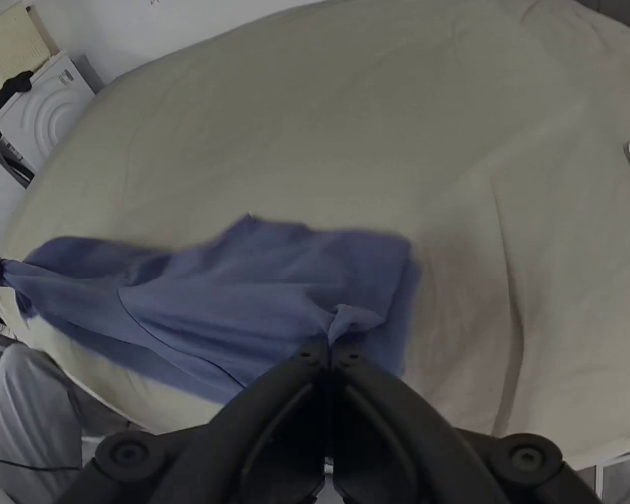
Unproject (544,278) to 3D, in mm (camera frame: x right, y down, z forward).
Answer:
(177, 26, 176)

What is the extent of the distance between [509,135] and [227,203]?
32.4cm

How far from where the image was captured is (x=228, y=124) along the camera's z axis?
1.313 ft

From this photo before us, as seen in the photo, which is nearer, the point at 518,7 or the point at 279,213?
the point at 279,213

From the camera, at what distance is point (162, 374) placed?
23.0 centimetres

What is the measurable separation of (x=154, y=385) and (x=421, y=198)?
1.020 ft

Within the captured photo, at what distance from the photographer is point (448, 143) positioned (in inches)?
10.35

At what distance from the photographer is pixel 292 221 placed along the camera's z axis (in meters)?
0.273

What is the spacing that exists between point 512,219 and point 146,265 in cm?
36.4

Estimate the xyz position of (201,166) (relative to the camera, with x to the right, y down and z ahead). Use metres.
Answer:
(-0.159, -0.113, 0.364)

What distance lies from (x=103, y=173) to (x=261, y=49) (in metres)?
0.455

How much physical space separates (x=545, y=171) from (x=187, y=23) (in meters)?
1.364

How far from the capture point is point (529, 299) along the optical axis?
0.174m

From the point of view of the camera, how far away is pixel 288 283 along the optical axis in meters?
0.213

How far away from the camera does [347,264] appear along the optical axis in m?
0.221

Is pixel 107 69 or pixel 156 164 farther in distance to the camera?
pixel 107 69

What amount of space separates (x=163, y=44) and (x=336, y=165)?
4.329ft

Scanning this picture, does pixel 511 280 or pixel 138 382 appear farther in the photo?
pixel 138 382

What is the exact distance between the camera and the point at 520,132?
0.784ft

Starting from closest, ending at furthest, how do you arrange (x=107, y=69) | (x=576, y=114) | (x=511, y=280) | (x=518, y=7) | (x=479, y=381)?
1. (x=479, y=381)
2. (x=511, y=280)
3. (x=576, y=114)
4. (x=518, y=7)
5. (x=107, y=69)

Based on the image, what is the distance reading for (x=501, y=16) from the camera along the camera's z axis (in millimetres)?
370

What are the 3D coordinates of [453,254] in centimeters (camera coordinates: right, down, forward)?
(11.0, 0.4, 21.1)

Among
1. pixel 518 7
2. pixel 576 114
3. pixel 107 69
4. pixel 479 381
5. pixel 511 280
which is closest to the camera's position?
pixel 479 381
